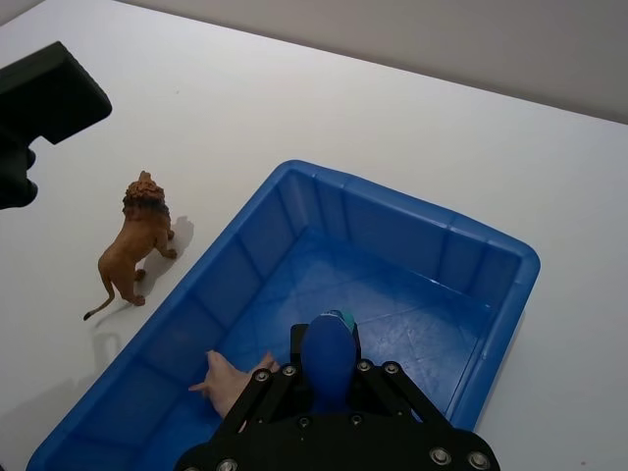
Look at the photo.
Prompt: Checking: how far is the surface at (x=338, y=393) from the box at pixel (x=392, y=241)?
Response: The box at pixel (x=392, y=241) lies at a distance from the surface at (x=338, y=393) of about 14.9cm.

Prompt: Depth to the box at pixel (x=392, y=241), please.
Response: The camera's distance to the box at pixel (x=392, y=241) comes out to 27.4cm.

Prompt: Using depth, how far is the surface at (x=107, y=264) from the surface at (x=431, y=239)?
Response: The straight-line distance between the surface at (x=107, y=264) and the surface at (x=431, y=239) is 23.3cm.

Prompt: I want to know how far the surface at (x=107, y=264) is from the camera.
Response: Along the camera's viewing axis, the surface at (x=107, y=264) is 28.6cm out.

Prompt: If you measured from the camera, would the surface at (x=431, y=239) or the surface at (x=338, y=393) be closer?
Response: Out of the surface at (x=431, y=239) and the surface at (x=338, y=393), closest to the camera is the surface at (x=338, y=393).

